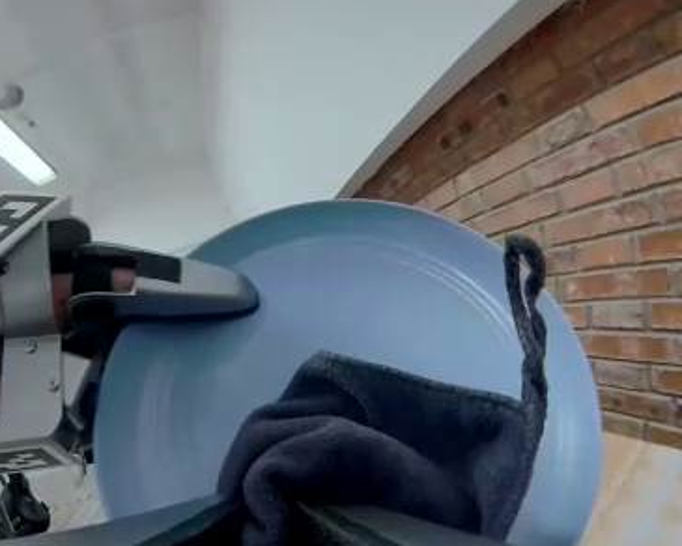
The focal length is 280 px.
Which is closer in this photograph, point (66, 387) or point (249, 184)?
point (66, 387)

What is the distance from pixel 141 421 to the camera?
10.9 centimetres

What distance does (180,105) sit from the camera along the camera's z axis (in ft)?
7.73

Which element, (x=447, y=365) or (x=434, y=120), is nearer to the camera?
(x=447, y=365)

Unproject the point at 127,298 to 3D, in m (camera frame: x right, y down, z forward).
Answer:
(-0.107, 0.007, 0.119)

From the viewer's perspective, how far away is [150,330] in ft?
0.44

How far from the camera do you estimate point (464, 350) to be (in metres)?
0.16

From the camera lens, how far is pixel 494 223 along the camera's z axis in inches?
28.38

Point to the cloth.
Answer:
(385, 455)

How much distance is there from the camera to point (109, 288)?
0.379 feet

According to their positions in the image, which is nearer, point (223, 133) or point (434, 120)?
point (434, 120)

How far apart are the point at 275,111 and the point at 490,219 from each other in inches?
41.00

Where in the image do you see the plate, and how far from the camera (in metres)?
(320, 313), 0.177 metres

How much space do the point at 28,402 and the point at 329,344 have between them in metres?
0.16

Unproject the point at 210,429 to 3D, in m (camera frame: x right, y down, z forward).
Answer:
(-0.068, 0.081, 0.122)

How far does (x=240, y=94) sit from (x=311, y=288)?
1853 millimetres

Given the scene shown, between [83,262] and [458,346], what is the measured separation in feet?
0.71

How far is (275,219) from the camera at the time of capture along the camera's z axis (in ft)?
0.65

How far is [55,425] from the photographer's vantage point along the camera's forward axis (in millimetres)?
64
